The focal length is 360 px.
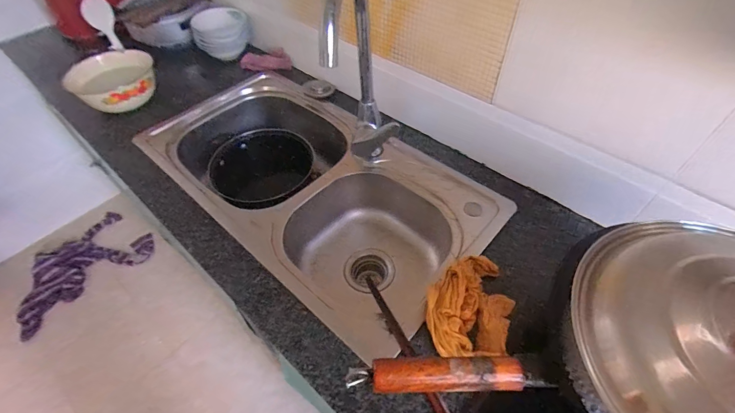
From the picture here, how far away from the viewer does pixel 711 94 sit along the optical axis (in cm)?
45.4

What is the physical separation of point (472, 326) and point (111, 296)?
1.45 m

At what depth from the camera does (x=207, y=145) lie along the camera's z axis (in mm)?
903

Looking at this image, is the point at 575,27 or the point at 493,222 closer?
the point at 575,27

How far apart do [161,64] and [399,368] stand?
3.633 ft

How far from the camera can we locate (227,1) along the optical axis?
1.15 metres

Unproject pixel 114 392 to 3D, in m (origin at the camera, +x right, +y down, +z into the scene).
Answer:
(-0.851, 0.625, 1.206)

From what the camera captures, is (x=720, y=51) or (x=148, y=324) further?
(x=148, y=324)

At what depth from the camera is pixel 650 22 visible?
46.6 centimetres

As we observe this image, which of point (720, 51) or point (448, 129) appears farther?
point (448, 129)

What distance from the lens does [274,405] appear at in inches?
45.91

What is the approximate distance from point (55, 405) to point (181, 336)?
395 mm

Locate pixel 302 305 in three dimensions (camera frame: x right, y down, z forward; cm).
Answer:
(-10.5, 16.0, 57.8)

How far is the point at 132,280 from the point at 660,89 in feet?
5.59

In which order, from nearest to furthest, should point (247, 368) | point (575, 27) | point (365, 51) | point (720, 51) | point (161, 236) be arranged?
point (720, 51) < point (575, 27) < point (365, 51) < point (247, 368) < point (161, 236)

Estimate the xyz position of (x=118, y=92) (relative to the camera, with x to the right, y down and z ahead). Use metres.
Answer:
(-0.562, -0.257, 0.808)

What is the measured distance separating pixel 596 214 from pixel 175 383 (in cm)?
136.1

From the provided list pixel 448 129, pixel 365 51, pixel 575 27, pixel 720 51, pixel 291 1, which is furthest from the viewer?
pixel 291 1

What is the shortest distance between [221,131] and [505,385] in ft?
2.81

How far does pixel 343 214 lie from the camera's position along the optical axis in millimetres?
807

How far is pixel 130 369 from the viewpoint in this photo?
4.114ft

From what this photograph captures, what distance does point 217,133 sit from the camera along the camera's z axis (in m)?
0.92

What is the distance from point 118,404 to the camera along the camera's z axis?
117.3 cm
